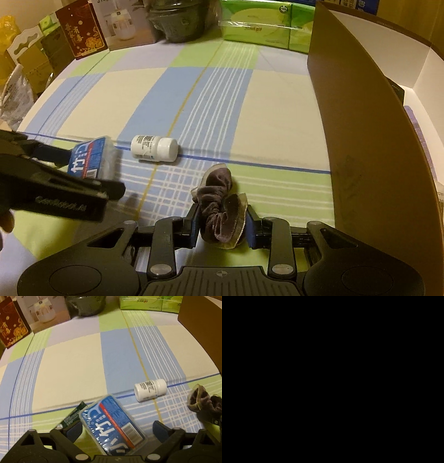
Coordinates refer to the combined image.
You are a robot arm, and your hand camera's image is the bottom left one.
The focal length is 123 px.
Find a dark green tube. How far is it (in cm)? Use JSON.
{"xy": [73, 415], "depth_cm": 17.5}
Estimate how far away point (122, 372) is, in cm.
21.4
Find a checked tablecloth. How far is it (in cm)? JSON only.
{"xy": [68, 366], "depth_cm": 22.6}
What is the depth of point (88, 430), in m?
0.144
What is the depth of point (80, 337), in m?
0.266
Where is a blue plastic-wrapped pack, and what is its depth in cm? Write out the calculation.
Location: (112, 425)
Opposite edges: (93, 439), (127, 415)
Size in the image = √((127 − 93)² + (439 − 415)²) = 42 px
True size ≈ 5.1 cm
Distance from the camera = focal length × true size / size in the image = 123 × 5.1 / 42 = 14.9 cm
